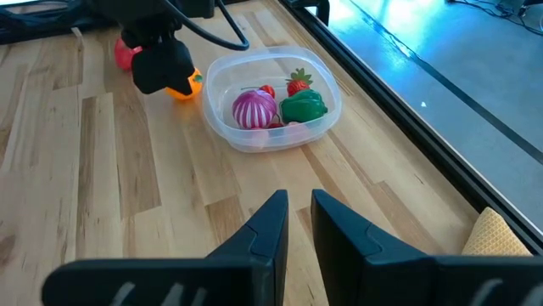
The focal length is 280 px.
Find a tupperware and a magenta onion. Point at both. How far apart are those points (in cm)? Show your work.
Tupperware: at (271, 100), depth: about 35.9 cm
Magenta onion: at (254, 108), depth: about 34.7 cm
Gap in the image plane: about 2.5 cm
Depth gap = 35.9 - 34.7 = 1.2 cm
Total distance = sqrt(gap in the image plane^2 + depth gap^2) = sqrt(2.5^2 + 1.2^2) = 2.8 cm
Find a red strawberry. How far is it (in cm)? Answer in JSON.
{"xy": [296, 83], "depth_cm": 38.1}
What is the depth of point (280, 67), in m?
0.437
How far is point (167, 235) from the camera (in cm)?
28.5
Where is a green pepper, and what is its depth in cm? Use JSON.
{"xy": [303, 107], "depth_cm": 34.6}
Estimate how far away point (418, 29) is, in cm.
233.1
